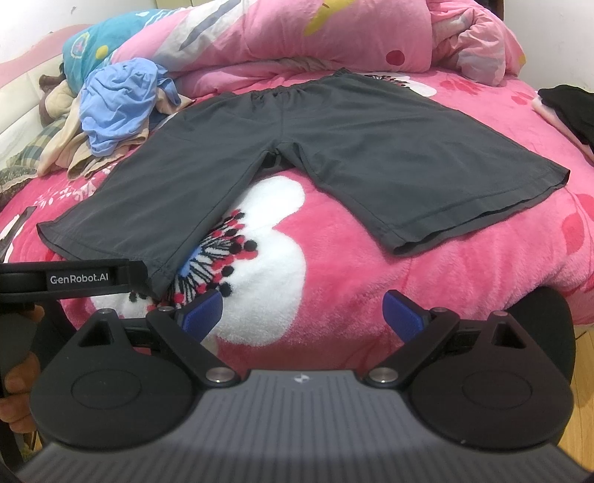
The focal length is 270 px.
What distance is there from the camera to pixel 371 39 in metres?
0.494

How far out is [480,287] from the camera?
172 millimetres

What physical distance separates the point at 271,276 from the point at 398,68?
1.982ft

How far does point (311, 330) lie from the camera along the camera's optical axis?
0.184 m

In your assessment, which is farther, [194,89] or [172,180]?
[194,89]

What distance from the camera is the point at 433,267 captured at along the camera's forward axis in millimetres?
187

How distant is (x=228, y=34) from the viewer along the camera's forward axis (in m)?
0.528

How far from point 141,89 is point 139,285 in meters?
0.505

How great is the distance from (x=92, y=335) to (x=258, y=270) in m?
0.147

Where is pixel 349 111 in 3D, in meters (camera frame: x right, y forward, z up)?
(0.075, 0.389, 0.180)

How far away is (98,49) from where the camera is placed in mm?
644

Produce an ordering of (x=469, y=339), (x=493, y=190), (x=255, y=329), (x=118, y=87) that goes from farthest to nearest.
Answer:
(x=118, y=87)
(x=493, y=190)
(x=255, y=329)
(x=469, y=339)

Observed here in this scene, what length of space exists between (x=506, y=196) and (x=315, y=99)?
1.137ft

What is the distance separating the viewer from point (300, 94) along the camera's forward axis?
0.458 m

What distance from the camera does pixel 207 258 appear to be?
0.726 ft

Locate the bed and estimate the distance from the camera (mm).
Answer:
(482,274), 176 mm

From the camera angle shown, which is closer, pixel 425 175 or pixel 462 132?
pixel 425 175

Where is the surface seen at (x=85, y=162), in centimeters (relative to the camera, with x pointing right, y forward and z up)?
(-45.6, 44.6, 14.4)
